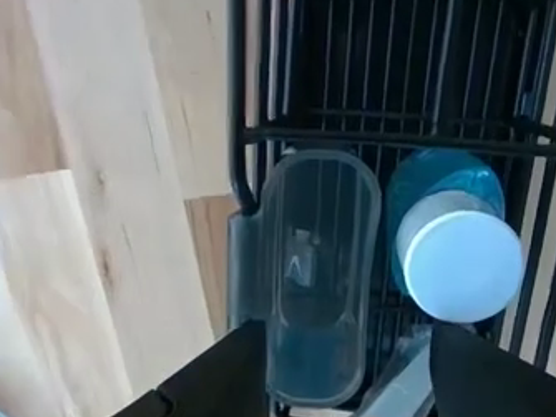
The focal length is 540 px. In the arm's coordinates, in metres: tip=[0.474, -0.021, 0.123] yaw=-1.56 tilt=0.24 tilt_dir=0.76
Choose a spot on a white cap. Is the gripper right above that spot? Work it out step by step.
White cap: pixel (458, 260)
Where the gripper would land: (362, 337)
Offset right in the picture ≈ 0.019 m
Offset up in the picture ≈ 0.020 m
Picture right, in the arm's axes = (cos(yaw), sin(yaw)) = (cos(-1.56), sin(-1.56)) = (0.011, -1.000)
Picture up, in the arm's axes = (-sin(yaw), cos(yaw)) = (1.000, 0.011)
Move = offset right * picture right + offset up * picture up = 0.019 * (0.011, -1.000) + 0.020 * (1.000, 0.011) = (0.020, -0.019) m
Goal = tip + move = (0.474, -0.021) + (0.020, -0.019) = (0.494, -0.040) m
Length of the move = sqrt(0.020^2 + (-0.019)^2) = 0.028 m
Lined up (within 0.02 m)? 0.028 >= 0.02, so no
